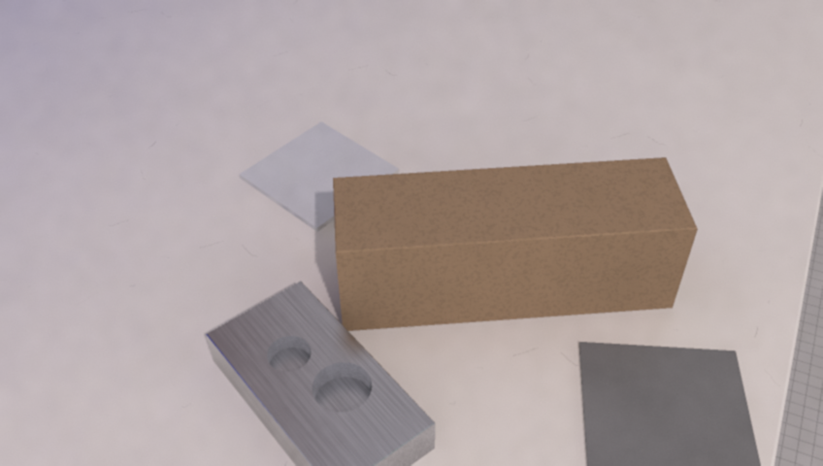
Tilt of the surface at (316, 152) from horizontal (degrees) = 0
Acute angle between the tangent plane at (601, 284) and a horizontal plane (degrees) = 90
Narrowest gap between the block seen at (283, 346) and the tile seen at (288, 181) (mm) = 67
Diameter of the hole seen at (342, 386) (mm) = 33
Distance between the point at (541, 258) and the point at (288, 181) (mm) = 213
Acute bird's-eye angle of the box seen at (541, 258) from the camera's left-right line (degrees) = 5
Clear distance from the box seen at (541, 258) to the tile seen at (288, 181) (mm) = 29
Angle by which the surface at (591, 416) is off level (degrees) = 0
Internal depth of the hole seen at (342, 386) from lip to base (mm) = 14
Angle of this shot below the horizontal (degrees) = 45
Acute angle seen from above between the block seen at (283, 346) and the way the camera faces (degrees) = 38
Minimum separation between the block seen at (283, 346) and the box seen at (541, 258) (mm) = 8
